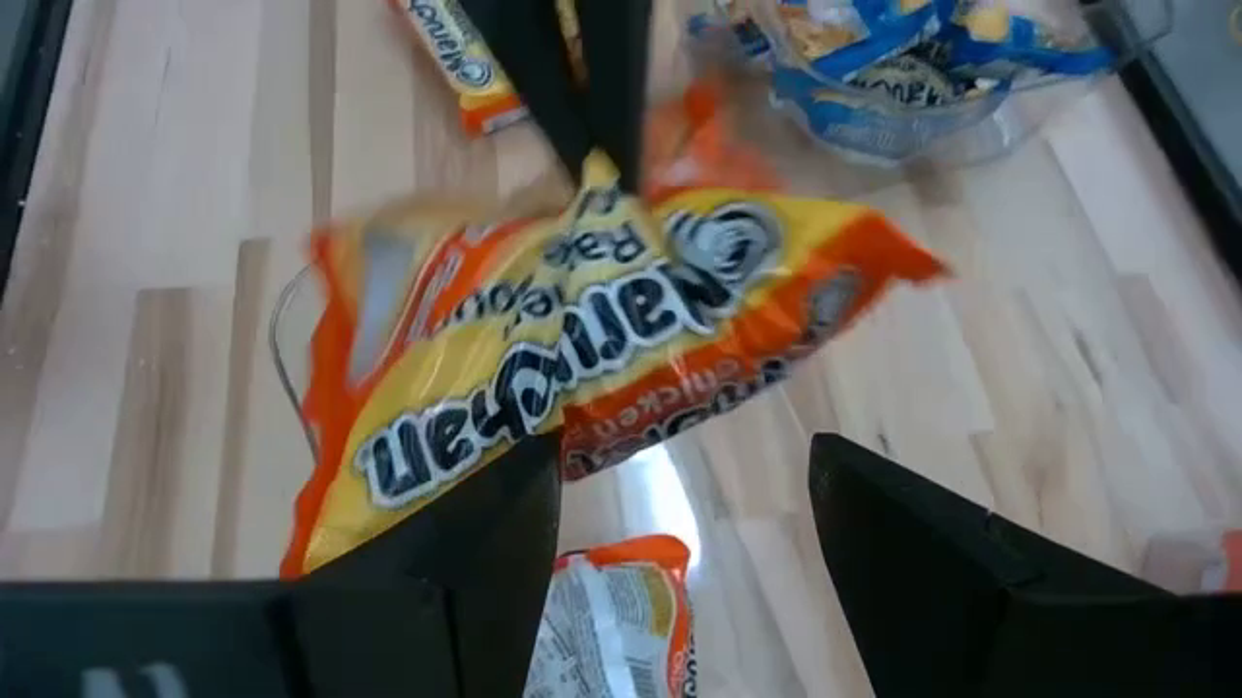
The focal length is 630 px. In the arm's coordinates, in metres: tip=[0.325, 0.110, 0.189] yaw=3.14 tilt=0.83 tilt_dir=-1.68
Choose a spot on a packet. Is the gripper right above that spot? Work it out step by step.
Packet: pixel (596, 320)
Going straight down, the gripper lands at: (609, 573)
Error right in the picture ≈ -0.018 m
Error up in the picture ≈ 0.021 m
Picture right, in the arm's axes = (cos(yaw), sin(yaw)) = (cos(3.14), sin(3.14)) = (-1.000, 0.002)
Picture up, in the arm's axes = (-sin(yaw), cos(yaw)) = (-0.002, -1.000)
Move = error right × picture right + error up × picture up = -0.018 × (-1.000, 0.002) + 0.021 × (-0.002, -1.000) = (0.018, -0.021) m
Target = tip + move = (0.325, 0.110) + (0.018, -0.021) = (0.343, 0.089) m
Distance to move = √(0.018² + (-0.021)²) = 0.028 m
Lined up (within 0.02 m)? 0.028 ≥ 0.02, so no
